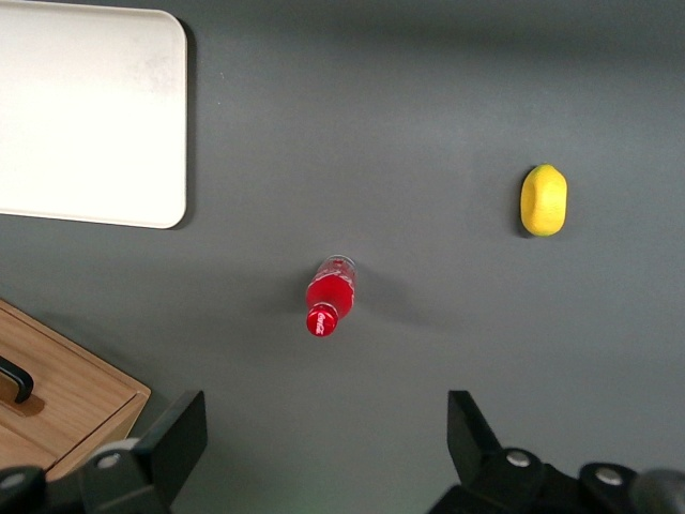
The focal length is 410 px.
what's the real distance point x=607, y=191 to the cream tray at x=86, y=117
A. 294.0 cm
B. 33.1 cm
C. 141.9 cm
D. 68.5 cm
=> D.
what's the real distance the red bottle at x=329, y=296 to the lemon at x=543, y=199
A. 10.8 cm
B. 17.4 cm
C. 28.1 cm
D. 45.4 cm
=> C.
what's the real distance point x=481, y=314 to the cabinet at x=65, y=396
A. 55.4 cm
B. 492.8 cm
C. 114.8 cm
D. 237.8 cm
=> A.
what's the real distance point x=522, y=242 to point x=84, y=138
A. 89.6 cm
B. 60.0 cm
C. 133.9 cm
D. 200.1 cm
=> B.
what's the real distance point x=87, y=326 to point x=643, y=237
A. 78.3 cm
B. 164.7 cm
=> A.
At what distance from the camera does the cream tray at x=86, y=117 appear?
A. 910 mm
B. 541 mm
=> B.
